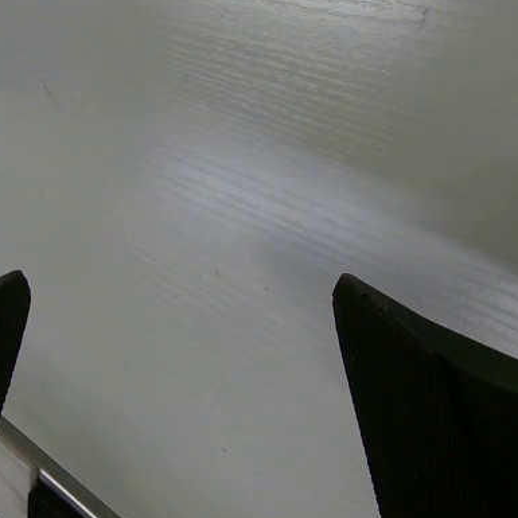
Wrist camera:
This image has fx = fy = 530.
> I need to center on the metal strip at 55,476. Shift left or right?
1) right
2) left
2
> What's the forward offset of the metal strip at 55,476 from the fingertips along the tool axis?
13 millimeters.
